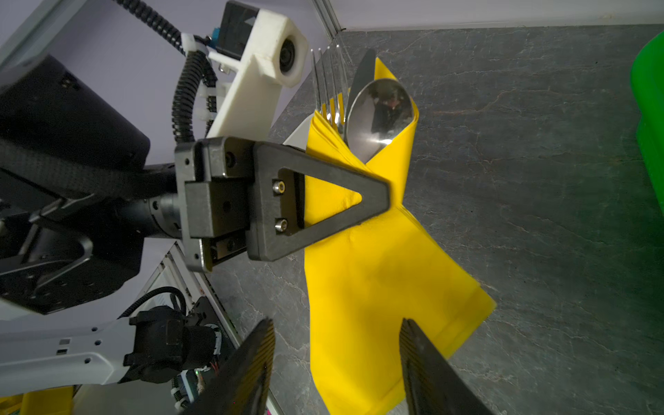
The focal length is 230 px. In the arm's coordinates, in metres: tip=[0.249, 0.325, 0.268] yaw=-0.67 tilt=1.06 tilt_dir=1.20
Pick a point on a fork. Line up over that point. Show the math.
Fork: pixel (338, 123)
Going straight down, the gripper lands at: (368, 334)
Error right in the picture ≈ 0.008 m (measured in the arm's xy plane; from this camera angle, the point appears left of the landing spot)
Error up in the picture ≈ 0.102 m
Picture right, in the arm's axes = (cos(yaw), sin(yaw)) = (cos(-0.67), sin(-0.67)) = (0.784, -0.621)
Picture up, in the arm's axes = (-sin(yaw), cos(yaw)) = (0.621, 0.784)
Move = error right * picture right + error up * picture up = 0.008 * (0.784, -0.621) + 0.102 * (0.621, 0.784) = (0.070, 0.075) m
Goal = tip + move = (0.249, 0.325) + (0.070, 0.075) = (0.319, 0.400) m
Length of the move = sqrt(0.070^2 + 0.075^2) = 0.103 m
Lined up to begin with (within 0.02 m)? 0.103 >= 0.02, so no
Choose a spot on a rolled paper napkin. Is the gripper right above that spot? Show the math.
Rolled paper napkin: pixel (377, 287)
Going straight down, the gripper lands at: (368, 334)
Error right in the picture ≈ 0.010 m
Error up in the picture ≈ 0.021 m
Picture right, in the arm's axes = (cos(yaw), sin(yaw)) = (cos(-0.67), sin(-0.67)) = (0.784, -0.621)
Picture up, in the arm's axes = (-sin(yaw), cos(yaw)) = (0.621, 0.784)
Move = error right * picture right + error up * picture up = 0.010 * (0.784, -0.621) + 0.021 * (0.621, 0.784) = (0.021, 0.010) m
Goal = tip + move = (0.249, 0.325) + (0.021, 0.010) = (0.270, 0.335) m
Length of the move = sqrt(0.021^2 + 0.010^2) = 0.023 m
Lined up (within 0.02 m)? 0.023 >= 0.02, so no
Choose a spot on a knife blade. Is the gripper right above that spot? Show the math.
Knife blade: pixel (362, 72)
Going straight down, the gripper lands at: (368, 334)
Error right in the picture ≈ 0.028 m (measured in the arm's xy plane; from this camera angle, the point appears left of the landing spot)
Error up in the picture ≈ 0.121 m
Picture right, in the arm's axes = (cos(yaw), sin(yaw)) = (cos(-0.67), sin(-0.67)) = (0.784, -0.621)
Picture up, in the arm's axes = (-sin(yaw), cos(yaw)) = (0.621, 0.784)
Move = error right * picture right + error up * picture up = 0.028 * (0.784, -0.621) + 0.121 * (0.621, 0.784) = (0.097, 0.077) m
Goal = tip + move = (0.249, 0.325) + (0.097, 0.077) = (0.346, 0.402) m
Length of the move = sqrt(0.097^2 + 0.077^2) = 0.124 m
Lined up (within 0.02 m)? 0.124 >= 0.02, so no
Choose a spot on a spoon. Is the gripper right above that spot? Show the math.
Spoon: pixel (380, 111)
Going straight down, the gripper lands at: (368, 334)
Error right in the picture ≈ 0.033 m
Error up in the picture ≈ 0.099 m
Picture right, in the arm's axes = (cos(yaw), sin(yaw)) = (cos(-0.67), sin(-0.67)) = (0.784, -0.621)
Picture up, in the arm's axes = (-sin(yaw), cos(yaw)) = (0.621, 0.784)
Move = error right * picture right + error up * picture up = 0.033 * (0.784, -0.621) + 0.099 * (0.621, 0.784) = (0.087, 0.057) m
Goal = tip + move = (0.249, 0.325) + (0.087, 0.057) = (0.336, 0.382) m
Length of the move = sqrt(0.087^2 + 0.057^2) = 0.104 m
Lined up (within 0.02 m)? 0.104 >= 0.02, so no
